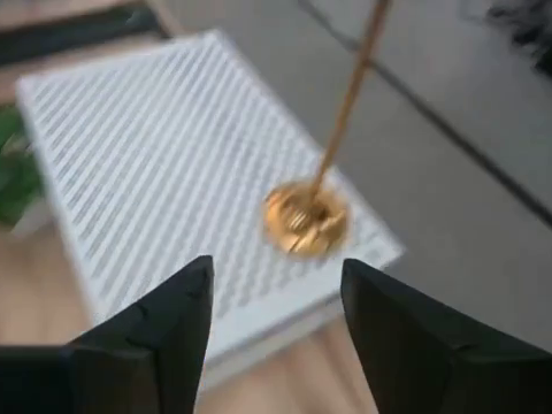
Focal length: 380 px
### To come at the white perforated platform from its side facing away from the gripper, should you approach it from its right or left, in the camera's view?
left

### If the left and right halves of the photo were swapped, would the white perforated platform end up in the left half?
no

